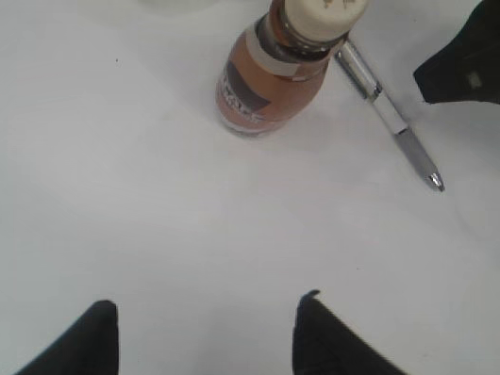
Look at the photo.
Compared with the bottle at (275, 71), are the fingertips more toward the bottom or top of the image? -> bottom
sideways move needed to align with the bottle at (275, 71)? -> right 3.6 centimeters
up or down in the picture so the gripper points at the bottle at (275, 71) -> up
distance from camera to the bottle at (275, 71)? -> 23.8 centimeters
